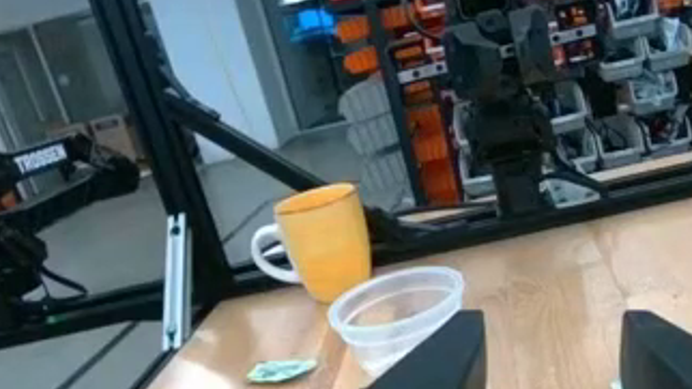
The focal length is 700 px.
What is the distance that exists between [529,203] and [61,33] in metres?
5.30

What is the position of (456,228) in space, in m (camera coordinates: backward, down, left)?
(-0.755, 0.038, -0.123)

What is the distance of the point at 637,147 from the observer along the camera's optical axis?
219.6cm

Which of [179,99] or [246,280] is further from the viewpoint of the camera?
[246,280]

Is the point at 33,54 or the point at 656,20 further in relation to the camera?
the point at 33,54

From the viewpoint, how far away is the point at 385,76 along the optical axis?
252.7cm

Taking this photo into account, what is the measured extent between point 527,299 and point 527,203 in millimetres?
186

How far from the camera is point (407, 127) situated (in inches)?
101.22

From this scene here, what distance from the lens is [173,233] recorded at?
0.78 metres

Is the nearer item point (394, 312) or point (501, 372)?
point (501, 372)

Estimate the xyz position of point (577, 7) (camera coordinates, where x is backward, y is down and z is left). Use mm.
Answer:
(-2062, -579, -710)

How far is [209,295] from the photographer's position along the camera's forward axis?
81.5cm

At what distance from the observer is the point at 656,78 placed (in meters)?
2.09

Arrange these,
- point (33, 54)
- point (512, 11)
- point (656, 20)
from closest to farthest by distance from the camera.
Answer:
1. point (512, 11)
2. point (656, 20)
3. point (33, 54)

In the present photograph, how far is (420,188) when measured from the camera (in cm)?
260.4

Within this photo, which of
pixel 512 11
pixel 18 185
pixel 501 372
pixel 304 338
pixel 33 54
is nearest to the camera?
pixel 501 372

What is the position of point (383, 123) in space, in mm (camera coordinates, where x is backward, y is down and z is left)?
(-2675, -269, -153)

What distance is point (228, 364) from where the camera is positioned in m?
0.64

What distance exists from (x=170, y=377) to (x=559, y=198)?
0.43 m

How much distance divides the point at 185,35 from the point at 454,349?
18.419 ft

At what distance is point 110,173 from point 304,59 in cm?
466.4

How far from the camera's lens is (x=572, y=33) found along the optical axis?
2.06 m

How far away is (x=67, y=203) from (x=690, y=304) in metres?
0.67
